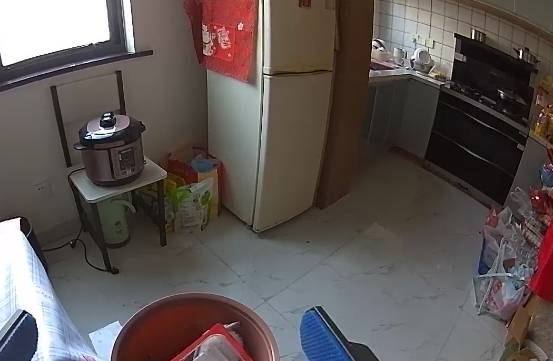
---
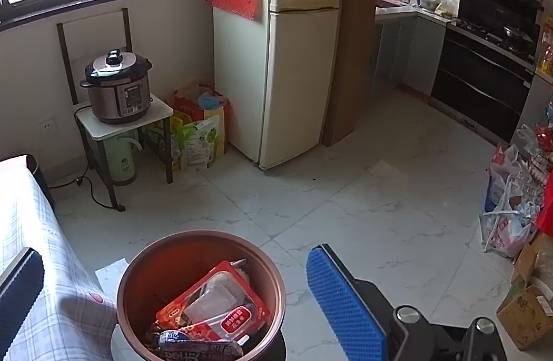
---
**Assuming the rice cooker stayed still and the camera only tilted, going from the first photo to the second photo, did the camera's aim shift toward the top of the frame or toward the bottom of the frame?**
Toward the bottom of the frame

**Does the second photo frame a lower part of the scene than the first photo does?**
Yes

